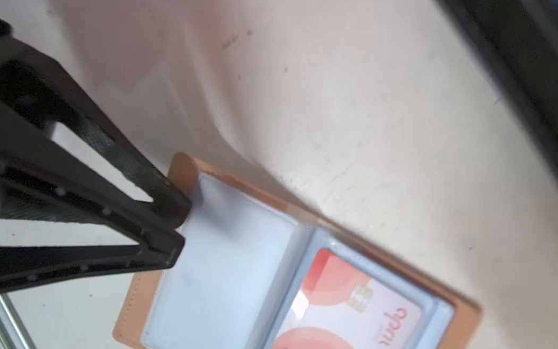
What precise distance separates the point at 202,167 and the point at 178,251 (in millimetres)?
43

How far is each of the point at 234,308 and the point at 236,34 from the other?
0.415ft

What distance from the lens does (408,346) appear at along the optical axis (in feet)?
0.492

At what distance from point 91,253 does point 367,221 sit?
0.113 m

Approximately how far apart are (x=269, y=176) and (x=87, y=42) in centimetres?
12.7

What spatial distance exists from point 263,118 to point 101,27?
0.349ft

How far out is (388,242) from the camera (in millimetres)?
161

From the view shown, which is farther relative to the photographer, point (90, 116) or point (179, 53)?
point (179, 53)

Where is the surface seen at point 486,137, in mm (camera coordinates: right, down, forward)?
(89, -15, 142)

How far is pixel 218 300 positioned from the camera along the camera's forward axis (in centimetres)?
18.2

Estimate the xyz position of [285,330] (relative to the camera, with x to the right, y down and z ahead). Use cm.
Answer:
(0.4, 7.2, 17.3)

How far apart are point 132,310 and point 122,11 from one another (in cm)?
14.9

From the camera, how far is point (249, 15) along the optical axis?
184 mm

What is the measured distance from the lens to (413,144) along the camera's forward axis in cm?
15.4

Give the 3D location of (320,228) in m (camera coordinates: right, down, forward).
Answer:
(0.021, 0.025, 0.170)

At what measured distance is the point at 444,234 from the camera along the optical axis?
15.0 cm

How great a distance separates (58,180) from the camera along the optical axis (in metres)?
0.125

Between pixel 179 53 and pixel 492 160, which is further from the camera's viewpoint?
pixel 179 53

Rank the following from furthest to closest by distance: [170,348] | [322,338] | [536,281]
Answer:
[170,348]
[322,338]
[536,281]

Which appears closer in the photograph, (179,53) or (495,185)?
(495,185)

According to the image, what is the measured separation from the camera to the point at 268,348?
17.7cm

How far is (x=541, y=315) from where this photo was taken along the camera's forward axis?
135 millimetres

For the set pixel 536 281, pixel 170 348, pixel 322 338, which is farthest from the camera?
pixel 170 348
